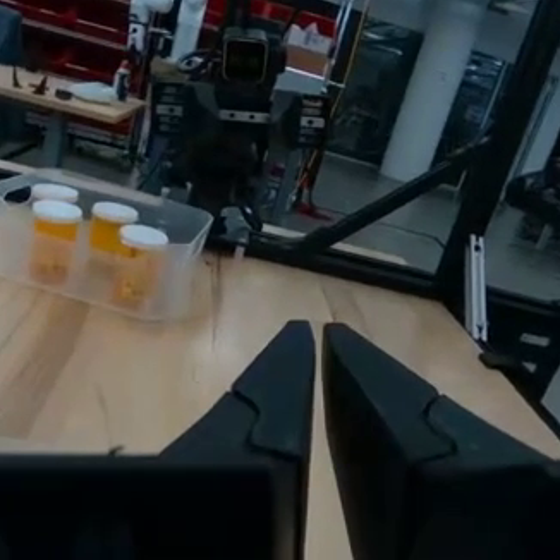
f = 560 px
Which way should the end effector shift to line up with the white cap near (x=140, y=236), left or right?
left
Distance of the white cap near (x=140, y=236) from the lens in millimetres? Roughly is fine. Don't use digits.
five hundred thirty-one millimetres
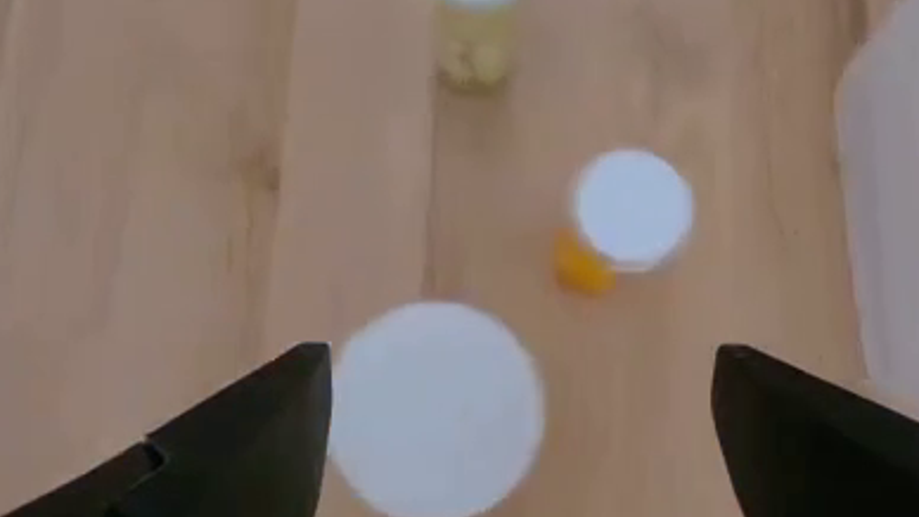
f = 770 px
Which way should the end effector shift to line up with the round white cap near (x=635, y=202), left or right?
right
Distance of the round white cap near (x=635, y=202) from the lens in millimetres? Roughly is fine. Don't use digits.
one hundred sixty-six millimetres
